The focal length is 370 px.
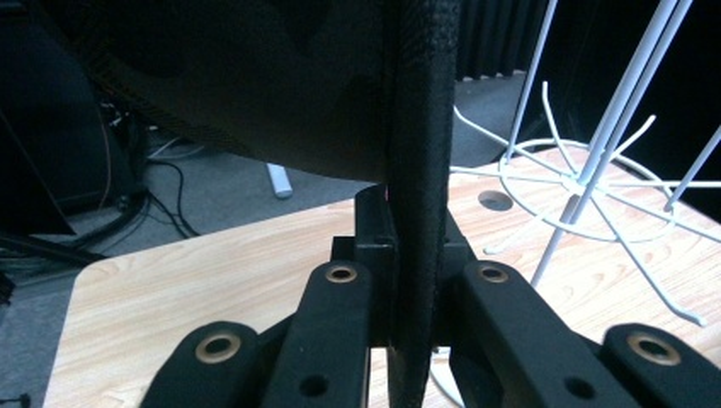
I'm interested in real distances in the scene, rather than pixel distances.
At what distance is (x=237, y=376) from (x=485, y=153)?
178.6cm

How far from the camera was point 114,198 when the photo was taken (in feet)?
4.53

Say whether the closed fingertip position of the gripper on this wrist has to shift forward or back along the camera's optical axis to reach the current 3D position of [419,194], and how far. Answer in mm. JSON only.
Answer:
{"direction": "back", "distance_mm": 44}

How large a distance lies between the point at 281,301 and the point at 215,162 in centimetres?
145.1

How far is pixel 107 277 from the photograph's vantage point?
42.7 cm

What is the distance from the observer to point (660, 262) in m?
0.45

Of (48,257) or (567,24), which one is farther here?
(567,24)

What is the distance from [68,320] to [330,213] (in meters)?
0.32

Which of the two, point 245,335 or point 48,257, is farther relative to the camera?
point 48,257

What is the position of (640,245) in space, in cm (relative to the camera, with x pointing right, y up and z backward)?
(35.6, -5.3, -46.6)

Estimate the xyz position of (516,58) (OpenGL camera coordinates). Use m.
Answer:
(1.012, 0.949, -2.391)

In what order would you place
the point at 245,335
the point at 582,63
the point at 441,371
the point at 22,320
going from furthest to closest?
1. the point at 582,63
2. the point at 22,320
3. the point at 441,371
4. the point at 245,335

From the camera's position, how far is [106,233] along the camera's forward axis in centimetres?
130.8

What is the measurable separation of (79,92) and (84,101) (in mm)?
28

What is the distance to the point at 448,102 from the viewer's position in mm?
62

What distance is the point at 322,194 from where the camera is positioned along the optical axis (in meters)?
1.51

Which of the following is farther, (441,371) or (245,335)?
(441,371)

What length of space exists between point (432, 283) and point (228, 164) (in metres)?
1.74

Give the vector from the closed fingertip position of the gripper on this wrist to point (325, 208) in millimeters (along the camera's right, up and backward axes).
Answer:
(-60, 2, -415)

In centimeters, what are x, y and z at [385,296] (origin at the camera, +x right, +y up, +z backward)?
(0.6, -2.1, -8.4)

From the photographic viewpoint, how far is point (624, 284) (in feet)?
1.37

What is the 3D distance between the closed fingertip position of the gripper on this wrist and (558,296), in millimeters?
372

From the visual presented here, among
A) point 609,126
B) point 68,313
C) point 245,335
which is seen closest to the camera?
point 245,335

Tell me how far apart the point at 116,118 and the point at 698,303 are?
1782 mm

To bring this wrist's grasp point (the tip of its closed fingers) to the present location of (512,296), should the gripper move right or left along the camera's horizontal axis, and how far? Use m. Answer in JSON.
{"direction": "right", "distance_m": 0.018}

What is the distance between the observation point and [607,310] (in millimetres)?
392

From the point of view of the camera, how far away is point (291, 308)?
395 millimetres
